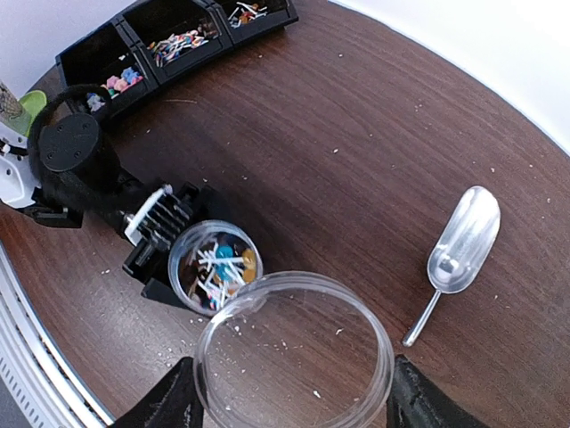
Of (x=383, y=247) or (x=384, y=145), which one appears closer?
(x=383, y=247)

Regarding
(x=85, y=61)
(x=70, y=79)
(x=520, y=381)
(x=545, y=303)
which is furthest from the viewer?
(x=85, y=61)

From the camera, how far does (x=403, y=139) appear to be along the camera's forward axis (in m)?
0.365

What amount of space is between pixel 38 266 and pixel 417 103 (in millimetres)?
575

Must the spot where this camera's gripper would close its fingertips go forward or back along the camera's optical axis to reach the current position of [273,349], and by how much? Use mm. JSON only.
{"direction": "forward", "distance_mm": 189}

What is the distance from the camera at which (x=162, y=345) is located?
0.919 ft

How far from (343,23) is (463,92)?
235 millimetres

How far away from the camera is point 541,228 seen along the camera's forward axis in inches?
12.60

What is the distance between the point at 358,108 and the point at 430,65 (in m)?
0.175

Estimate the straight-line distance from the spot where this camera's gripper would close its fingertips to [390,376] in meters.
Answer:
0.032

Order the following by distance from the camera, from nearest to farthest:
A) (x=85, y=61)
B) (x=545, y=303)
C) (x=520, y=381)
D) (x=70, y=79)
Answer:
(x=520, y=381), (x=545, y=303), (x=70, y=79), (x=85, y=61)

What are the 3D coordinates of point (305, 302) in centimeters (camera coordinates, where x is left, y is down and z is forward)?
(-1.6, 9.2, 29.8)

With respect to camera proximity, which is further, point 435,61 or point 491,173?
point 435,61

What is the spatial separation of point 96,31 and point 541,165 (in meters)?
0.739

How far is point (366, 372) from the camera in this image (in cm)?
27.1

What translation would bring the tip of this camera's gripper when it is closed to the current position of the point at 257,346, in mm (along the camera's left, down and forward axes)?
(33, 80, 190)

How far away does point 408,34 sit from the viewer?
1.468 feet

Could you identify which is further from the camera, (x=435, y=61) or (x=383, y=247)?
(x=435, y=61)

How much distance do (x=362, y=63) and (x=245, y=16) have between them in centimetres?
21.6

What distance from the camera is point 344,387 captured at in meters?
0.266

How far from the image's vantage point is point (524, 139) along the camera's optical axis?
37.1cm

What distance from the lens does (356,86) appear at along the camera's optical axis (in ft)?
1.301

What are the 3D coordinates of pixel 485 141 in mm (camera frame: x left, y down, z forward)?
(-285, -102, 367)

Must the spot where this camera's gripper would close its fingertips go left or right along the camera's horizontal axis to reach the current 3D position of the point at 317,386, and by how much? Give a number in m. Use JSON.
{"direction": "right", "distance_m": 0.026}

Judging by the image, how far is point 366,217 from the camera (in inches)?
12.94

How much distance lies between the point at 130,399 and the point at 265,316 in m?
0.185

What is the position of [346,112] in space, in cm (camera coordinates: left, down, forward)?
(-7.5, -13.0, 37.9)
